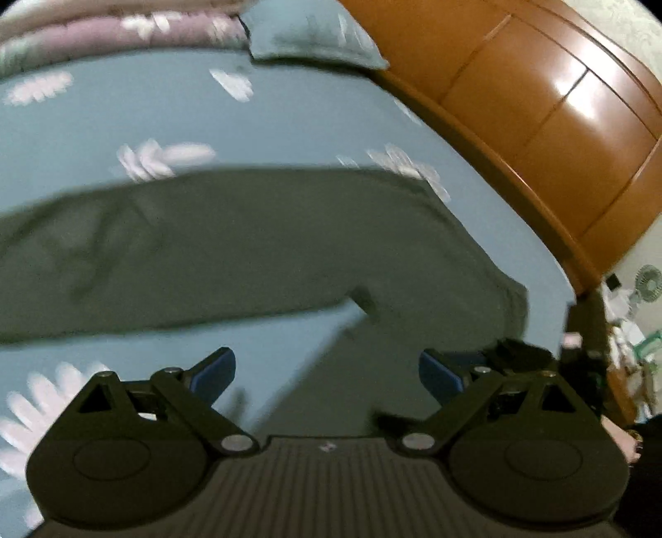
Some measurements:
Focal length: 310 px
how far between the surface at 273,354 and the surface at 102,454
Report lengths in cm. 18.1
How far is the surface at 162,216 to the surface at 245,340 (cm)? 13.8
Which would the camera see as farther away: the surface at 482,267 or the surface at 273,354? surface at 482,267
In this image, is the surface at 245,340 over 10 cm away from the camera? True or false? True.
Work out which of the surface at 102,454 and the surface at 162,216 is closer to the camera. surface at 102,454
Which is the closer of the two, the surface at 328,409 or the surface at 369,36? surface at 328,409
